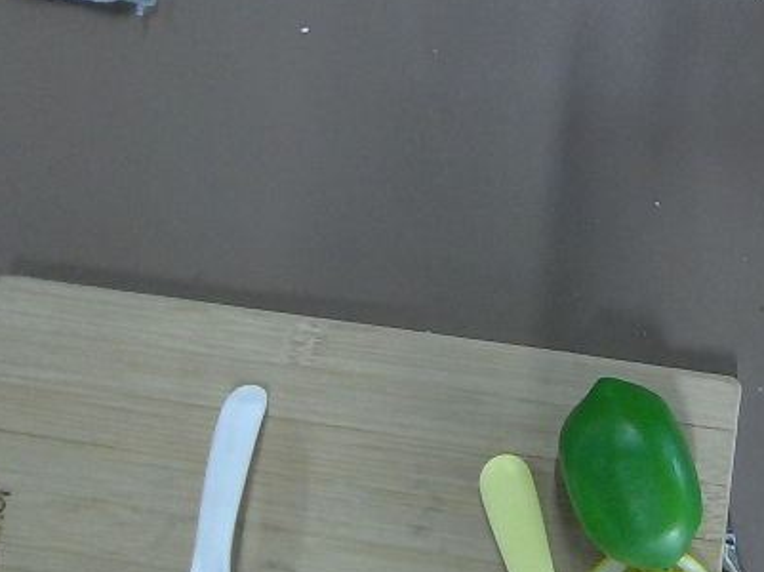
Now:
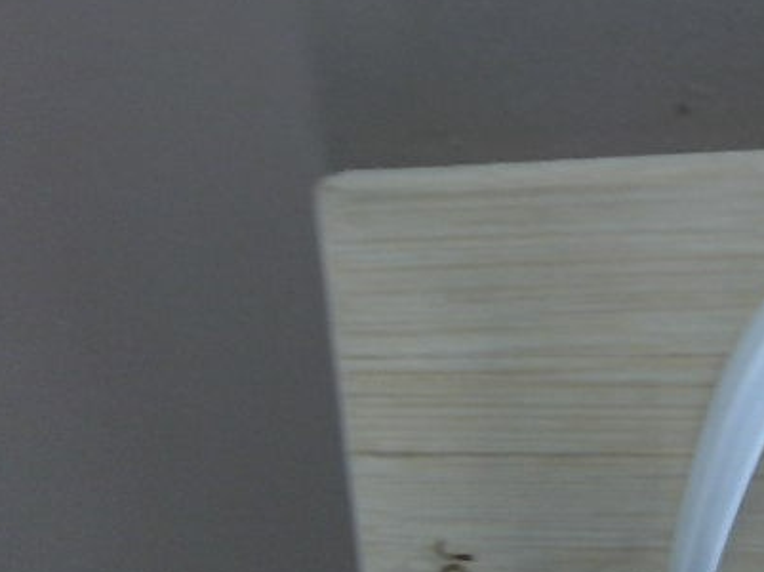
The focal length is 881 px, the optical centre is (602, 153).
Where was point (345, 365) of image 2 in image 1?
out of view
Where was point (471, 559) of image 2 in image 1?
[8, 495]
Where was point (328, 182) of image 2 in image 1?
[1, 278]
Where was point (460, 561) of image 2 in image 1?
[2, 495]
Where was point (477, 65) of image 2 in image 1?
[101, 235]
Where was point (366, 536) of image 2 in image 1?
out of view
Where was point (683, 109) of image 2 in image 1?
[195, 277]
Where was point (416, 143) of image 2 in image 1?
[58, 268]
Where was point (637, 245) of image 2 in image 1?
[141, 337]
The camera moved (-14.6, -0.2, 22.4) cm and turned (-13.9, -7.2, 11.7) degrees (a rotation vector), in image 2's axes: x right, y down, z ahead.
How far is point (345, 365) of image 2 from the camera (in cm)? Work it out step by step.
Same point in image 1: out of view, so can't triangulate
Estimated depth ≈ 20.2 cm
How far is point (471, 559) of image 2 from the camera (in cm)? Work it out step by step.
Same point in image 1: (8, 495)
Lens distortion: small
Without the rotation = (8, 495) rotated by (13.9, 7.2, -11.7) degrees = (240, 339)
Parallax in x = 240 − 471 = -231 px
Pixels from centre = 240 − 602 = -362 px
Depth = (focal length × move right − pixels from centre × move ahead) / parallax = (881 × (-14.6) − (-362) × 22.4) / (-231) = (-12862.6 − (-8108.8)) / (-231) = -4753.8 / (-231) = 20.6 cm
